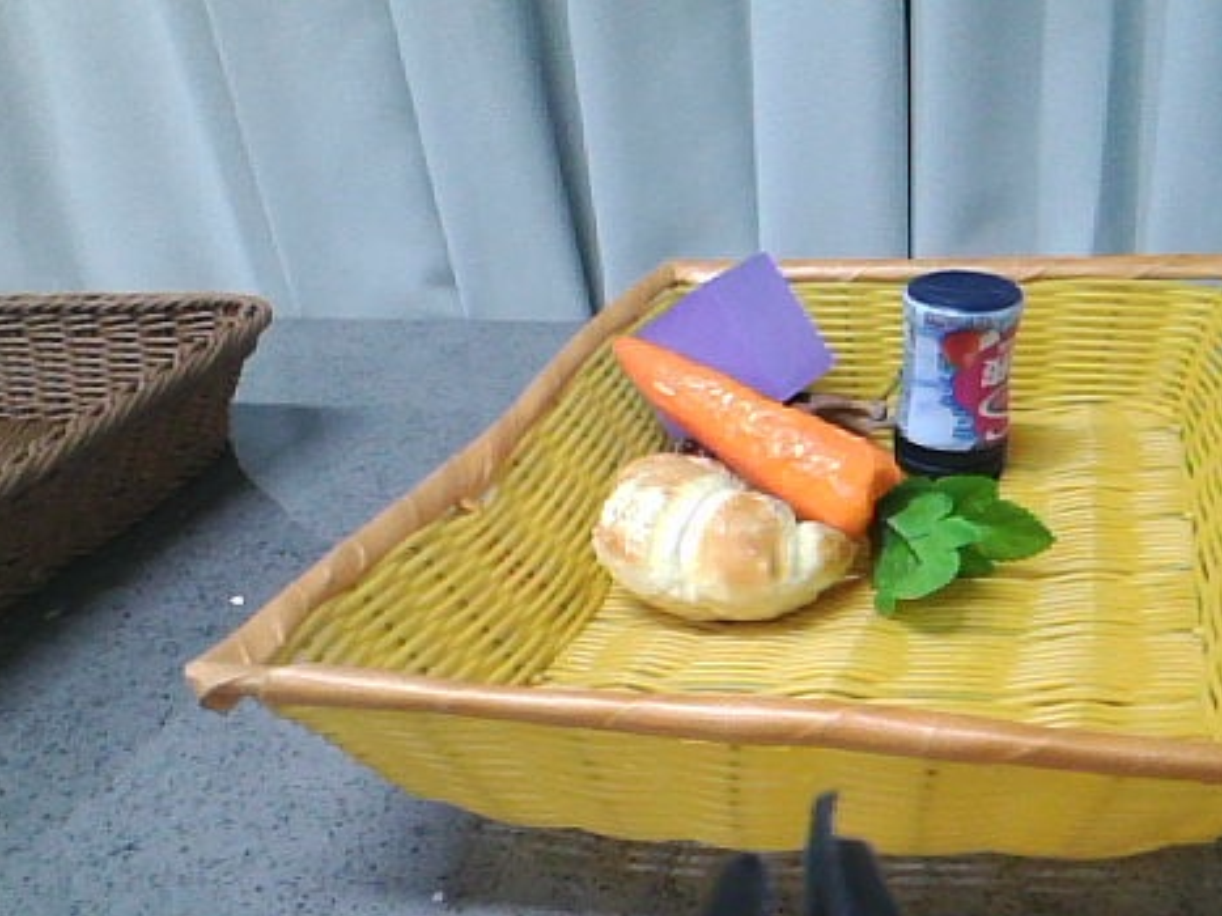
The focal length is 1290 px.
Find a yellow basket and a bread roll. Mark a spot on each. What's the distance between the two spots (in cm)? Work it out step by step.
Yellow basket: at (1210, 663), depth ≈ 40.7 cm
Bread roll: at (692, 540), depth ≈ 42.9 cm
Gap in the image plane ≈ 16.9 cm
Depth gap = 42.9 - 40.7 = 2.2 cm
Total distance = √(gap in the image plane² + depth gap²) = √(16.9² + 2.2²) = 17.0 cm
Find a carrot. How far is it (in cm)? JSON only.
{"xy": [825, 469], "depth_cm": 46.8}
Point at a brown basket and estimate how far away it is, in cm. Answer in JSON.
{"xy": [58, 388], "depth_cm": 66.1}
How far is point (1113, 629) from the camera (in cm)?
43.6
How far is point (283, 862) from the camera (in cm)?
37.7
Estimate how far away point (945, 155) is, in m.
0.69
